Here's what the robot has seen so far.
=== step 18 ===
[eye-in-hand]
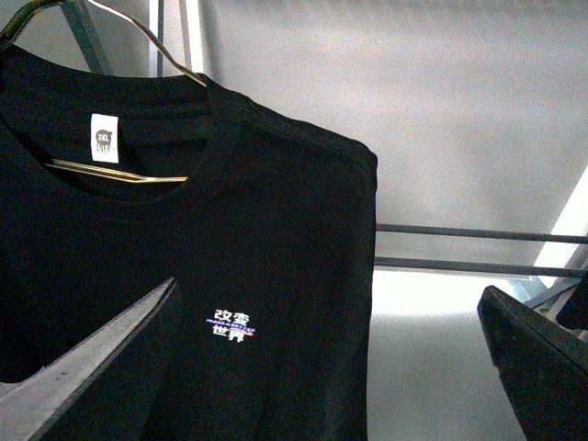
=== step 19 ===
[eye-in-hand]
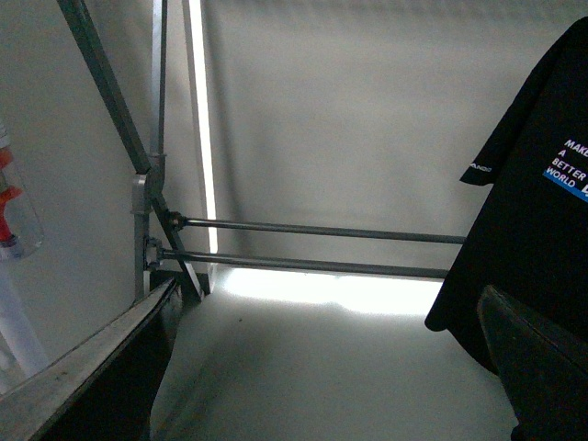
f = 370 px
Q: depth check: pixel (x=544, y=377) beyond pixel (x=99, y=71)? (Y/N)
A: N
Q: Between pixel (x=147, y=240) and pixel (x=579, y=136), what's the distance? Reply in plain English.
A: Roughly 936 mm in a straight line.
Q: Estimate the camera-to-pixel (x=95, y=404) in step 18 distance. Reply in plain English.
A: The camera is 66 mm from pixel (x=95, y=404) in step 18.
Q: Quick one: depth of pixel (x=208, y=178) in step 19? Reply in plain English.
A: Around 1334 mm.
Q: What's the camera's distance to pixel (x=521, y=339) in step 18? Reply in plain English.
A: Looks like 84 mm.
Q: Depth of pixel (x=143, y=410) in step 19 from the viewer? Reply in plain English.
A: The depth is 80 mm.
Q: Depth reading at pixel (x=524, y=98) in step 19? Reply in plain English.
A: It's about 723 mm away.
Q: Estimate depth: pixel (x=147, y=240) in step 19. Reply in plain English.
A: Estimated at 928 mm.
